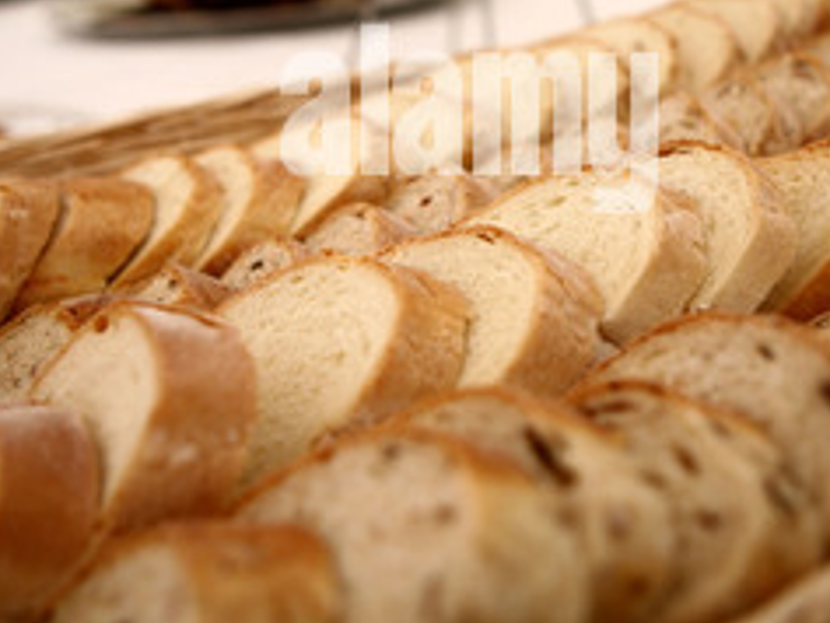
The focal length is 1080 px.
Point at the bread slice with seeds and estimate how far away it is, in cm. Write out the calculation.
Location: (436, 544)
Edge pixels: (271, 477), (586, 610)
Apparent span = √((586 − 271)² + (610 − 477)²) = 342 px
Real span ≈ 7.4 cm
Depth = focal length × real span / apparent span = 1080 × 7.4 / 342 = 23.4 cm
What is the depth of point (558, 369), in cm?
31.9
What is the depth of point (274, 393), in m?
0.325
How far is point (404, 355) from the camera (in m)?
0.315
